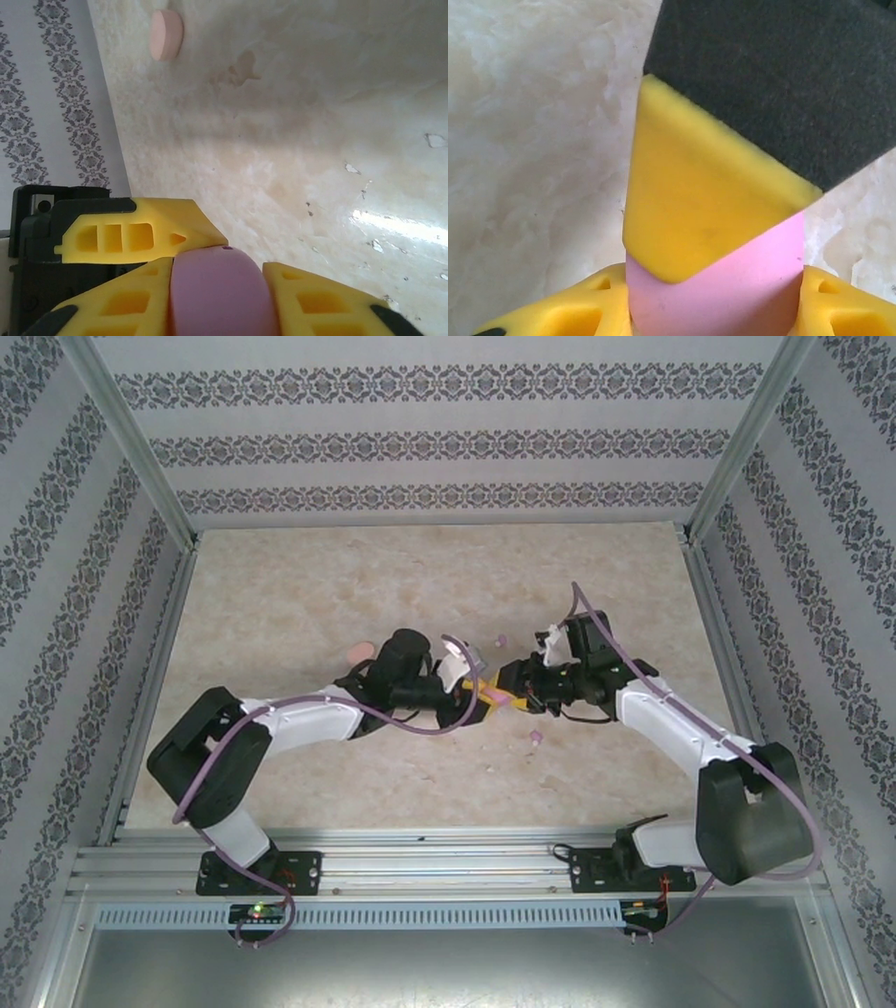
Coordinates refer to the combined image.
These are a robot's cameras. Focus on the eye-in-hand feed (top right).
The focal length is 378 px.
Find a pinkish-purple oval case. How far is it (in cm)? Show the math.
Location: (718, 304)
Edge pixels: (635, 324), (799, 286)
Size in pixels = √((799 − 635)² + (324 − 286)²) = 168 px
Real size ≈ 3.6 cm
Depth = focal length × real size ÷ size in pixels = 378 × 3.6 ÷ 168 = 8.1 cm
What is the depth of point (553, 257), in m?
0.207
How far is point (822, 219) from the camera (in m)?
0.277
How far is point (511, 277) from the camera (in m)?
0.196
